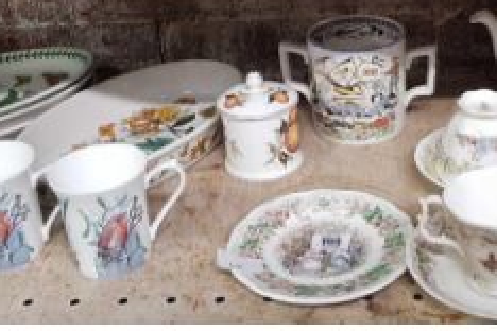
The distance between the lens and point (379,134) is 121.0 centimetres.
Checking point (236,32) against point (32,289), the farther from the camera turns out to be point (236,32).
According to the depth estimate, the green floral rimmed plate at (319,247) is 107.5 centimetres from the camera.
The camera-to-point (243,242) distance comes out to 107.5 centimetres.
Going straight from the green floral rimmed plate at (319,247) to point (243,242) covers 6.2 centimetres.
